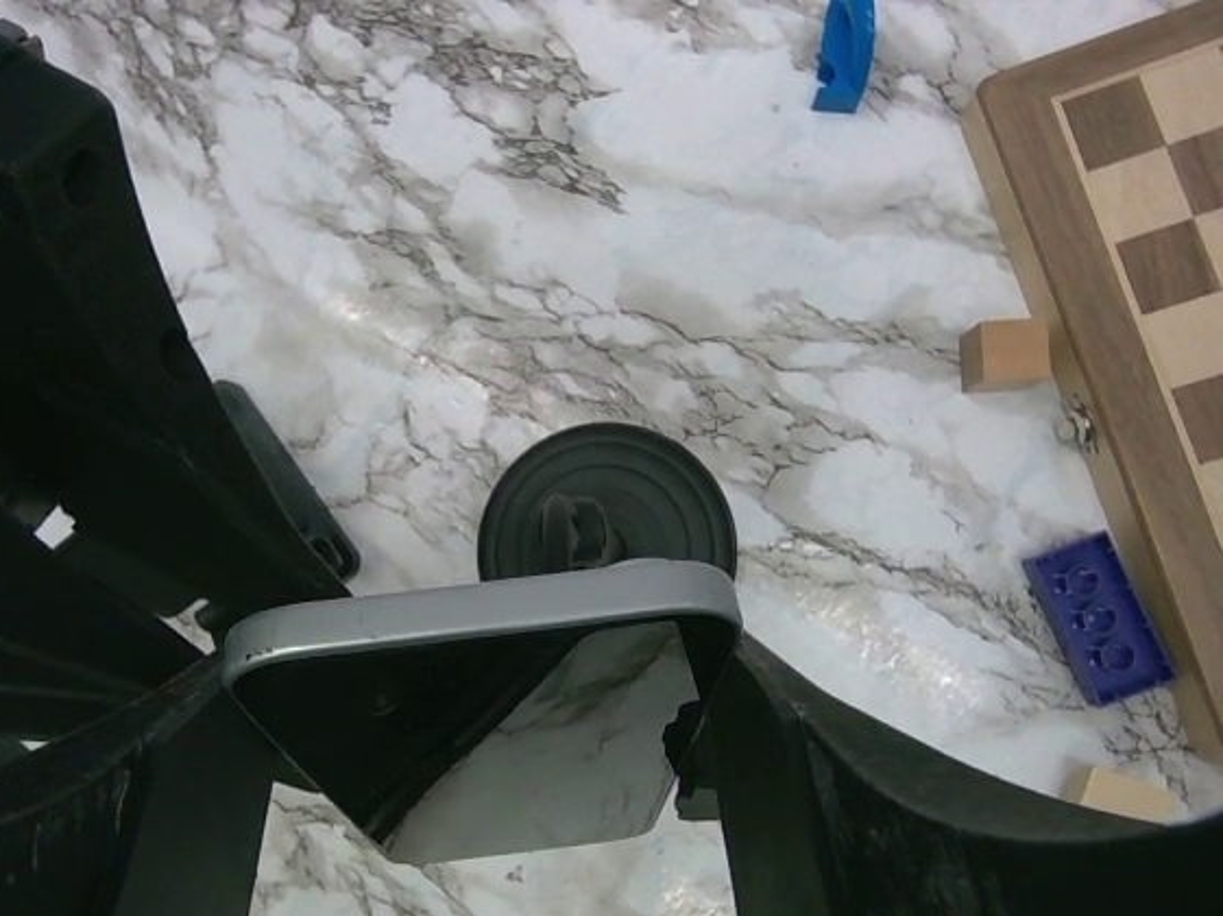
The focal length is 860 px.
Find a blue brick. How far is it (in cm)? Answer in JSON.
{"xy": [1119, 659], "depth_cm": 33.7}
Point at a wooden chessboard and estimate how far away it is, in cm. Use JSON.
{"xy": [1095, 140], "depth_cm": 33.6}
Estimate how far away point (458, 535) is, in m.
0.390
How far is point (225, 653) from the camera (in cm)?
11.7
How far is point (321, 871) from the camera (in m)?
0.390
